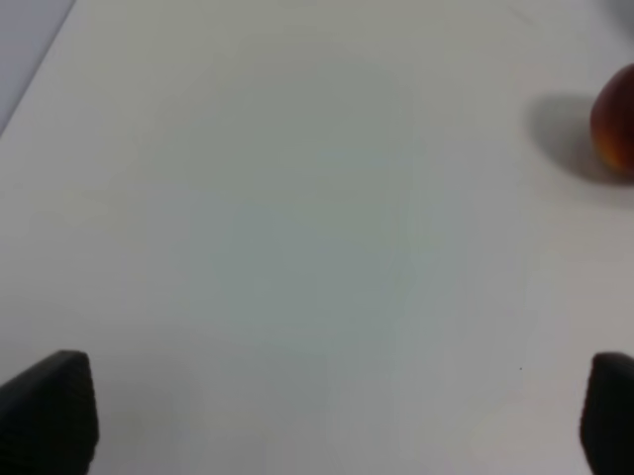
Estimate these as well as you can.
side offset the apple seen at 616,134 - right 7.4 inches
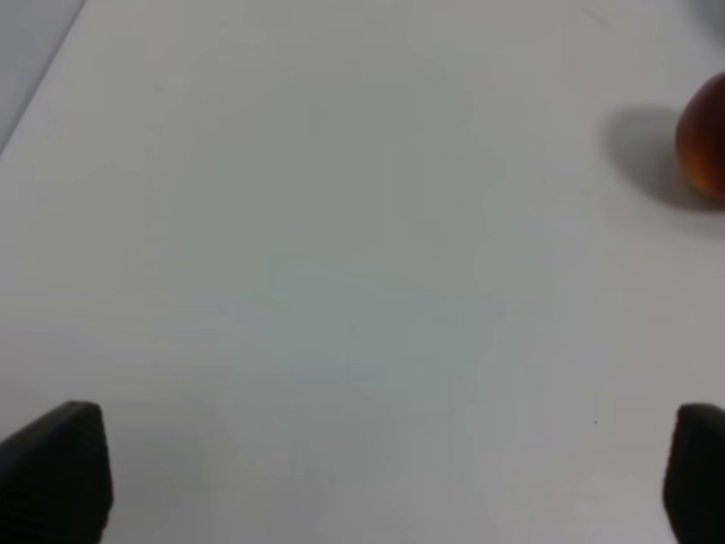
side offset the apple seen at 705,147 - right 7.4 inches
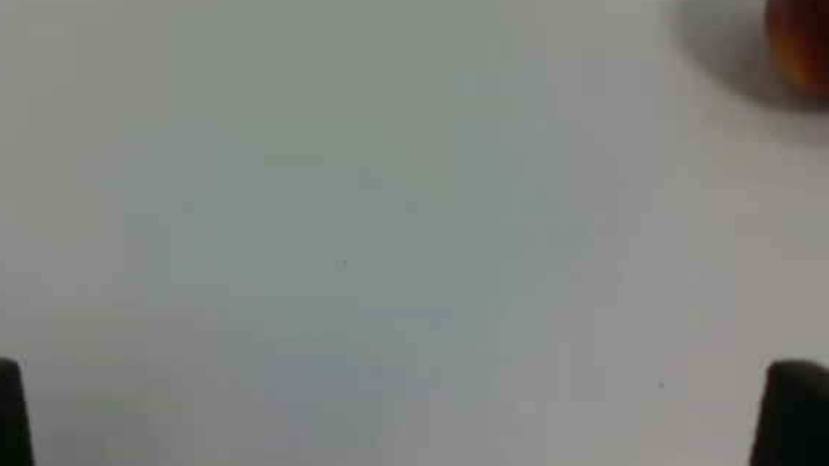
side offset the apple seen at 803,13 - right 7.4 inches
